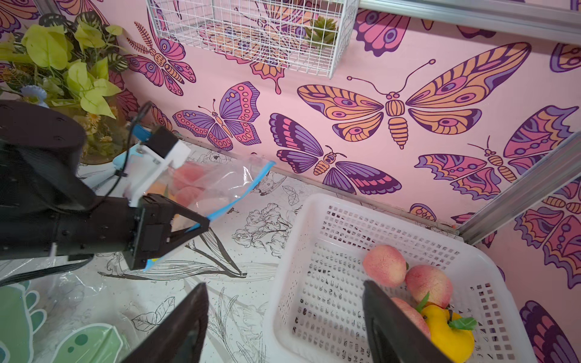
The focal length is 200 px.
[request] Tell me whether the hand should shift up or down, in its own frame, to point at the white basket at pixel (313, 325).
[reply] down
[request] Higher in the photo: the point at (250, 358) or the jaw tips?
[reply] The jaw tips.
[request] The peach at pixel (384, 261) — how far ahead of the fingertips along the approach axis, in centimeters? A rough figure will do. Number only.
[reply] 21
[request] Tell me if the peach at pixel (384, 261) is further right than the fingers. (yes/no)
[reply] Yes.
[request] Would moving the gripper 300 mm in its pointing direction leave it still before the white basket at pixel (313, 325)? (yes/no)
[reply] No.
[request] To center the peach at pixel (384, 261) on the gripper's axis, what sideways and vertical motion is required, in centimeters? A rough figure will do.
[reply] right: 18 / down: 21
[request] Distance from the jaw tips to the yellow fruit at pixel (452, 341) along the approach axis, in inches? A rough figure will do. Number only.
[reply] 4
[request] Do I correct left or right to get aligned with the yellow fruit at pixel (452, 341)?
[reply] right
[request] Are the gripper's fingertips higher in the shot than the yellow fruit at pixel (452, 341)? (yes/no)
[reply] Yes.
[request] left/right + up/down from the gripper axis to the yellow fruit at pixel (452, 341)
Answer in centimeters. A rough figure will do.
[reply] right: 25 / down: 25
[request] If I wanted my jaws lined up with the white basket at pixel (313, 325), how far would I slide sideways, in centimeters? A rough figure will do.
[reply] right: 5
